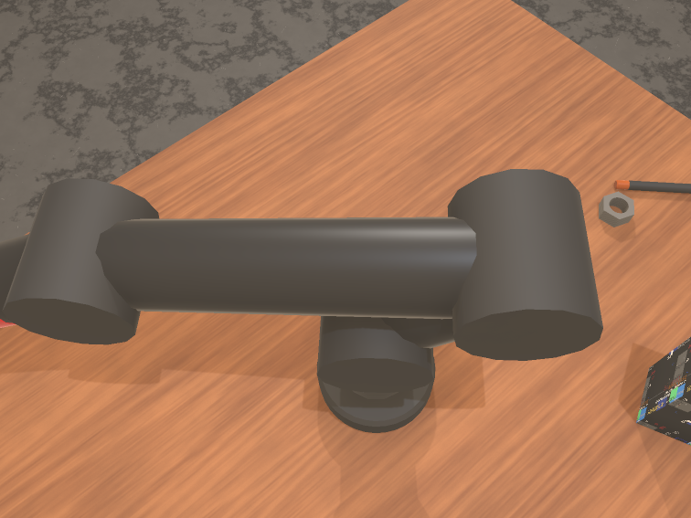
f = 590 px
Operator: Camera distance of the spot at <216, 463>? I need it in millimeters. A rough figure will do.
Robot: 546
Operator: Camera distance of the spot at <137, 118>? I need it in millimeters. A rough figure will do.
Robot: 1803
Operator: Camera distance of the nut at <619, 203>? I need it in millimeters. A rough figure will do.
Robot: 652
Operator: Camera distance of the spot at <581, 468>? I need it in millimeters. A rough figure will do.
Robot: 530
